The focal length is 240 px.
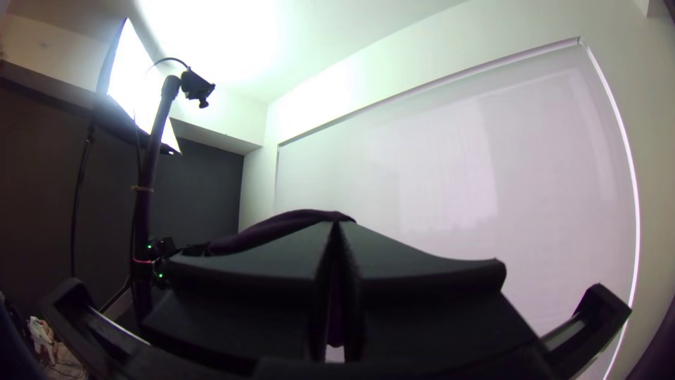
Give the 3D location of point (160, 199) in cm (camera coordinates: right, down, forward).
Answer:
(-134.2, 28.9, 145.0)

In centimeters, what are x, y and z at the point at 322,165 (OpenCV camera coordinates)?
(-8.7, 2.4, 132.4)

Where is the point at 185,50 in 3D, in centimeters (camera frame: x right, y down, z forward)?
(-99.4, -72.4, 122.5)

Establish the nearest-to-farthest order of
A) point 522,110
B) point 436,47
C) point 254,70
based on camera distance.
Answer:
point 522,110
point 436,47
point 254,70

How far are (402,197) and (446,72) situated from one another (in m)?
0.573

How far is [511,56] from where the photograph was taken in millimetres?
710

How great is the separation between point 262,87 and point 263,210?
2.950 ft

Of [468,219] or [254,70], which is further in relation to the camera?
[254,70]

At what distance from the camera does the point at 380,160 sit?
1077 mm

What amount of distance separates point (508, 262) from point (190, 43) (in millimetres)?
1928

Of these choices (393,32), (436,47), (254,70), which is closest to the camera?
(436,47)

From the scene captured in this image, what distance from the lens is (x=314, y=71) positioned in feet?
4.989

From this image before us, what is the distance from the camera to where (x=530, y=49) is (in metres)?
0.647

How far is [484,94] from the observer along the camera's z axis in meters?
0.800

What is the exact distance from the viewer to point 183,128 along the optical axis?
157.0cm

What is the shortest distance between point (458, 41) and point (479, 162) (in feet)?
1.832

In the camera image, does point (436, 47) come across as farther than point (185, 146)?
No

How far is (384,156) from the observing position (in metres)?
1.067

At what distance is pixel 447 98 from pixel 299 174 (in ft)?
3.047

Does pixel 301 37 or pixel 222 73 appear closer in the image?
pixel 301 37

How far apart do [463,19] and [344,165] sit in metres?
0.950

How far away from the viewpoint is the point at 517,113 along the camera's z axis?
0.694 metres

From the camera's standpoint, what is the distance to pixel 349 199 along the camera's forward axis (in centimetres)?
114.5
